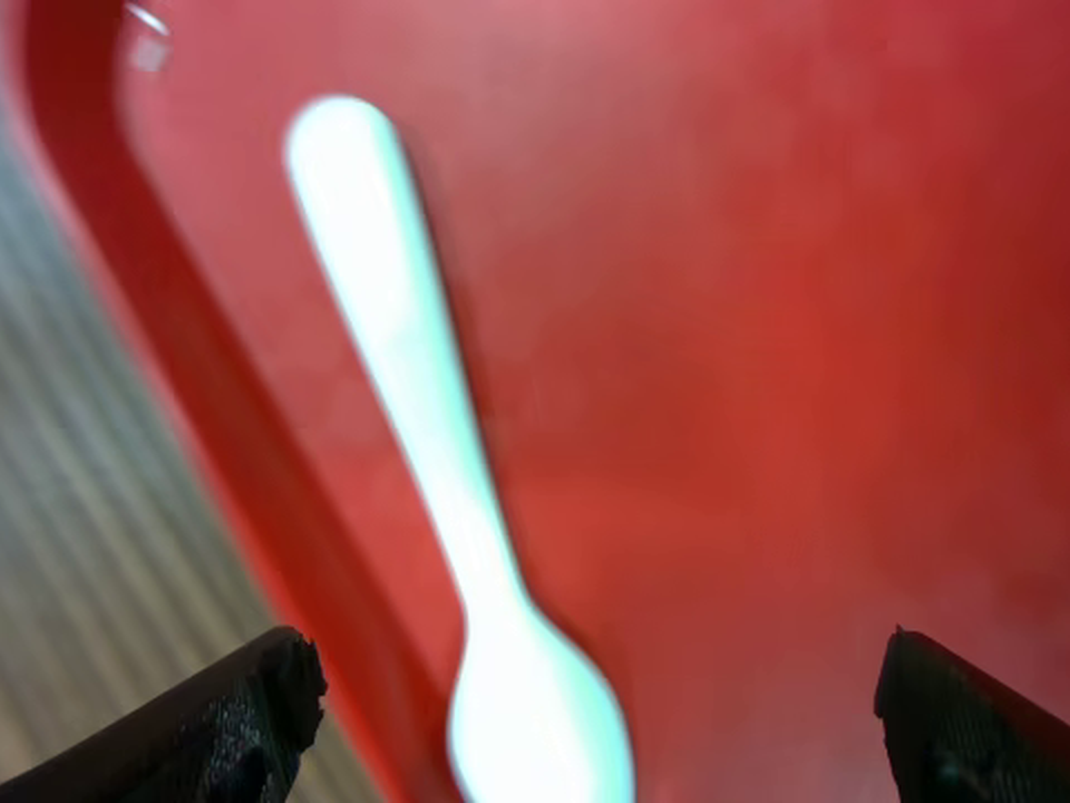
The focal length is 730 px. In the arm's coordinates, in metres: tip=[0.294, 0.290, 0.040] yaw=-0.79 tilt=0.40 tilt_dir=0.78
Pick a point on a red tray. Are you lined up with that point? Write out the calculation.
Red tray: pixel (877, 248)
Going straight down, the gripper lands at: (595, 564)
Error right in the image ≈ 0.056 m
Error up in the image ≈ 0.064 m
Image right, in the arm's axes = (cos(yaw), sin(yaw)) = (cos(-0.79), sin(-0.79)) = (0.704, -0.710)
Image up, in the arm's axes = (-sin(yaw), cos(yaw)) = (0.710, 0.704)
Move = error right × image right + error up × image up = 0.056 × (0.704, -0.710) + 0.064 × (0.710, 0.704) = (0.085, 0.005) m
New position = tip + move = (0.294, 0.290) + (0.085, 0.005) = (0.379, 0.295) m
Length of the move = √(0.085² + 0.005²) = 0.085 m
Lined up (within 0.02 m)? 0.085 ≥ 0.02, so no
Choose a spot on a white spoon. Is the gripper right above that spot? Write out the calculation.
White spoon: pixel (540, 748)
Going straight down, the gripper lands at: (595, 564)
Error right in the image ≈ -0.010 m
Error up in the image ≈ -0.039 m
Image right, in the arm's axes = (cos(yaw), sin(yaw)) = (cos(-0.79), sin(-0.79)) = (0.704, -0.710)
Image up, in the arm's axes = (-sin(yaw), cos(yaw)) = (0.710, 0.704)
Move = error right × image right + error up × image up = -0.010 × (0.704, -0.710) + (-0.039) × (0.710, 0.704) = (-0.035, -0.020) m
New position = tip + move = (0.294, 0.290) + (-0.035, -0.020) = (0.259, 0.270) m
Length of the move = √((-0.035)² + (-0.020)²) = 0.040 m
Lined up (within 0.02 m)? 0.040 ≥ 0.02, so no
